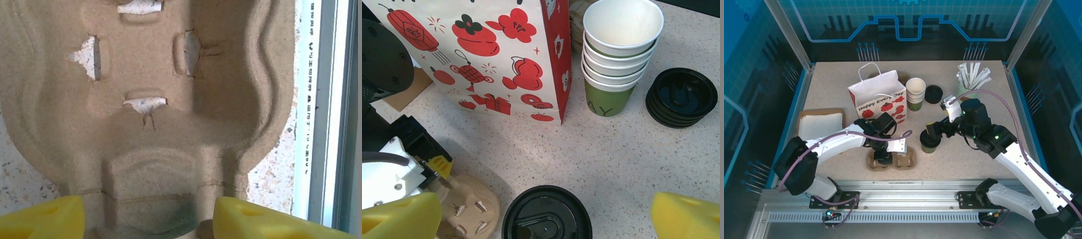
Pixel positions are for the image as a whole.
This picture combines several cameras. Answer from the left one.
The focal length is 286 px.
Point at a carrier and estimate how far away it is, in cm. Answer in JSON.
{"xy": [145, 63], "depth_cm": 13.9}
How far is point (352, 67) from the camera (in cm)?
14.8
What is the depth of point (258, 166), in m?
0.150
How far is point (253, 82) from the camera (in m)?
0.103
